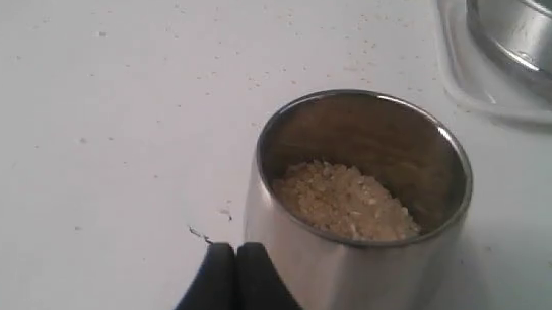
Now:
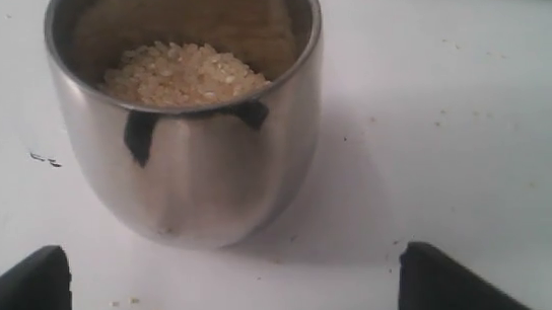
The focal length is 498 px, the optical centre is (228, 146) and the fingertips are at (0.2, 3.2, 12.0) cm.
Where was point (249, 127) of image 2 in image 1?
[396, 263]
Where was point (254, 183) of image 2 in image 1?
[386, 306]
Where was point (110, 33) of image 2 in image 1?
[281, 149]
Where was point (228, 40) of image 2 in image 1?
[371, 164]
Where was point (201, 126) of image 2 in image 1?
[357, 254]
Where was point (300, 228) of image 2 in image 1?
out of view
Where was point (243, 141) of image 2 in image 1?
[388, 273]
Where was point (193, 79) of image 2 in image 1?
[342, 196]
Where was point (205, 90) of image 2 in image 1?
[352, 209]
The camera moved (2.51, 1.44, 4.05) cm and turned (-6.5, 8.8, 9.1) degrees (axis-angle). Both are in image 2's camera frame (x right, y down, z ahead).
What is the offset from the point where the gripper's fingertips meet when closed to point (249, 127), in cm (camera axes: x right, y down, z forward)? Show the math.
In image 1: (396, 263)
Lens distortion: small
Corrected for the turn = (396, 263) rotated by (6.5, -8.8, -9.1) degrees = (323, 181)
Disparity in x = 323 - 249 = 74 px
Pixels from centre = 323 - 228 = 95 px
Depth = (focal length × move right - pixels from centre × move ahead) / disparity = (498 × 2.51 - 95 × 4.05) / 74 = (1249.98 - 384.75) / 74 = 865.23 / 74 = 11.7 cm
Right of the camera = (x - centre x) × depth / focal length = (249 - 228) × 11.7 / 498 = 0.5 cm
Down from the camera = (y - centre y) × depth / focal length = (127 - 146) × 11.7 / 498 = -0.4 cm
Offset = (right, down, depth) - fingertips = (0.5, -0.4, 11.7) - (0.2, 3.2, 12.0) = (0.3, -3.6, -0.3) cm
If I closed now, would that point be between the fingertips? no
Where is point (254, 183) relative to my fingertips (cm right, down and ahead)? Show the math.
In image 1: (386, 306)
Lens distortion: small
Corrected for the turn = (386, 306) rotated by (6.5, -8.8, -9.1) degrees = (320, 222)
Disparity in x = 320 - 254 = 66 px
Pixels from centre = 320 - 228 = 92 px
Depth = (focal length × move right - pixels from centre × move ahead) / disparity = (498 × 2.51 - 92 × 4.05) / 66 = (1249.98 - 372.6) / 66 = 877.38 / 66 = 13.3 cm
Right of the camera = (x - centre x) × depth / focal length = (254 - 228) × 13.3 / 498 = 0.7 cm
Down from the camera = (y - centre y) × depth / focal length = (183 - 146) × 13.3 / 498 = 1.0 cm
Offset = (right, down, depth) - fingertips = (0.7, 1.0, 13.3) - (0.2, 3.2, 12.0) = (0.5, -2.2, 1.3) cm
If I closed now, would that point be between the fingertips? no
